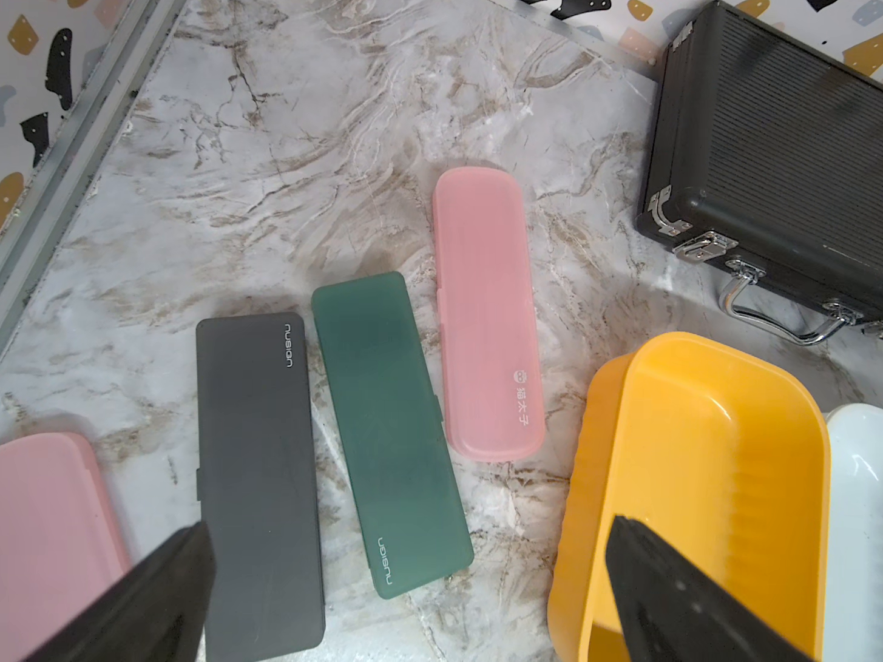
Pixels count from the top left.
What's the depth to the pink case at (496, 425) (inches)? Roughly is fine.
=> 12 in, roughly.
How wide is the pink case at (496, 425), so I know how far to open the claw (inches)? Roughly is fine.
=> Around 3 in across.
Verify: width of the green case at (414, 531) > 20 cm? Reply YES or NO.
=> NO
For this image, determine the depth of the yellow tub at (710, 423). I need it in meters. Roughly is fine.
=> Around 0.35 m.
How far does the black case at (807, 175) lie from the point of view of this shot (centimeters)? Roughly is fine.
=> Estimated at 34 cm.
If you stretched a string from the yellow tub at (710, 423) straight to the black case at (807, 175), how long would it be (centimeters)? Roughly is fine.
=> Roughly 21 cm.
